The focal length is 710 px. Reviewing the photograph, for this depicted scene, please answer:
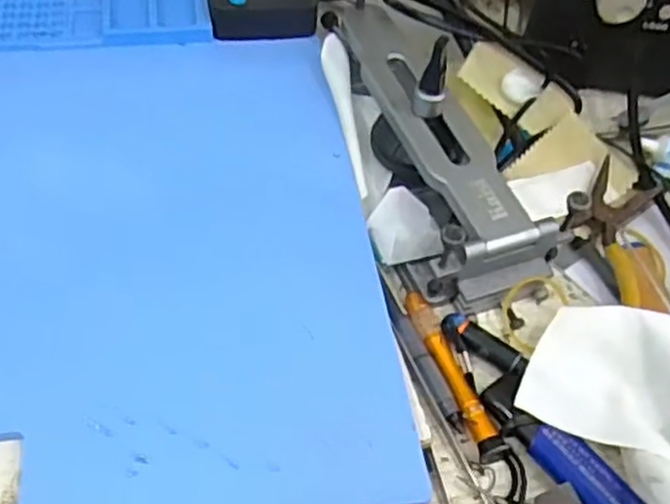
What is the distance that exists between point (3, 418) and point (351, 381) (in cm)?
15.7

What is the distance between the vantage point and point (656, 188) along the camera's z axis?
0.436m

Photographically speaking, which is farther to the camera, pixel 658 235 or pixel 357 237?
pixel 658 235

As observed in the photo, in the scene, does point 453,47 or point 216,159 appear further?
point 453,47

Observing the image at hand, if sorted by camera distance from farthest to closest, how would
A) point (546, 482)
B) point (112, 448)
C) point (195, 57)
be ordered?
point (195, 57) > point (546, 482) > point (112, 448)

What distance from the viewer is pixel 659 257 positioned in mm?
422

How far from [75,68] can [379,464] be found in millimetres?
303

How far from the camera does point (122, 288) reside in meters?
0.351

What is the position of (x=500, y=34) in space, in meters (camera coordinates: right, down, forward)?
(0.107, -0.140, 0.484)

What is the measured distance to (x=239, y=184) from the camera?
15.96 inches

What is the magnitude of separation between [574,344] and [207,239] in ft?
0.641

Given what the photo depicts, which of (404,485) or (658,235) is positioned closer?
(404,485)

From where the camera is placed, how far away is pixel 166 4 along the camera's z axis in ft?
1.574

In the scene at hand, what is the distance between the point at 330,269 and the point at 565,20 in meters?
0.242

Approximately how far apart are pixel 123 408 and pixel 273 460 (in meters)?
0.071

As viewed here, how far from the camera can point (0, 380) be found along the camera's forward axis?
30.9 centimetres

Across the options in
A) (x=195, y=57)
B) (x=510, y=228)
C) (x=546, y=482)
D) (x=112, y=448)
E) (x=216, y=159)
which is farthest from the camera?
(x=195, y=57)

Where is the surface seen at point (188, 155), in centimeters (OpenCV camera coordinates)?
(-8.6, -5.6, 41.4)

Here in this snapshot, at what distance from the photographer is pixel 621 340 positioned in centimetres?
36.4

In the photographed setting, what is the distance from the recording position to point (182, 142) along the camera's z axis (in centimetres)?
42.0

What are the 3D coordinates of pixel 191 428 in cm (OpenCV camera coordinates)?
(-6.3, 7.7, 30.4)

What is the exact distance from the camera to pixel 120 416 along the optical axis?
11.96 inches

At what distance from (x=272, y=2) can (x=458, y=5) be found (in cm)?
12.2
